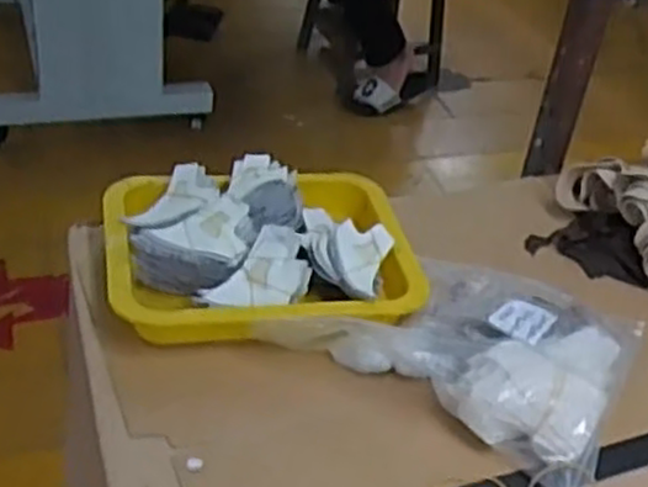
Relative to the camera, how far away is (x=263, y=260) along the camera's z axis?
69.8 centimetres

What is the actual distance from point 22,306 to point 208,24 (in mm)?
1082

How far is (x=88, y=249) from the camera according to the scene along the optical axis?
0.757 meters

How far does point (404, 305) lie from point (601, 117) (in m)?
1.633

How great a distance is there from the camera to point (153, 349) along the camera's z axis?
690 mm

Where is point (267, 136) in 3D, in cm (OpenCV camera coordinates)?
(-13.1, -25.0, 211.0)

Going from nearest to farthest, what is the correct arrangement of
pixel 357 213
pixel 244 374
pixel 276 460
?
pixel 276 460 < pixel 244 374 < pixel 357 213

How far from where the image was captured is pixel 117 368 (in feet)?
2.175

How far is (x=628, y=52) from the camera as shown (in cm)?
250.1

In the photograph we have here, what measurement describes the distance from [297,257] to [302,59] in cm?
178.6

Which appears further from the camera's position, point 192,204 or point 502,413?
point 192,204

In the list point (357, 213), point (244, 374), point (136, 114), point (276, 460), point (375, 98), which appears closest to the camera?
point (276, 460)

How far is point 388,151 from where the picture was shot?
7.133ft

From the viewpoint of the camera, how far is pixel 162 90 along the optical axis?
77.57 inches

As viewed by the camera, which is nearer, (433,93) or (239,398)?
(239,398)

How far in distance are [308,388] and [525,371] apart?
0.158m

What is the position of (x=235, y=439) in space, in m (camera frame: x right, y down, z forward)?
(-0.062, 0.136, 0.633)

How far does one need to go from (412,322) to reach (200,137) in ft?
4.616

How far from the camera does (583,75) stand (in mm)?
870

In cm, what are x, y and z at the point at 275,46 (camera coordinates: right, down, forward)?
(-13.3, -53.9, 247.8)

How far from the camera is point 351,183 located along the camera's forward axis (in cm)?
81.6

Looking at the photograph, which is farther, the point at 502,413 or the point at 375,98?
the point at 375,98

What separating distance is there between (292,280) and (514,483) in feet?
0.715
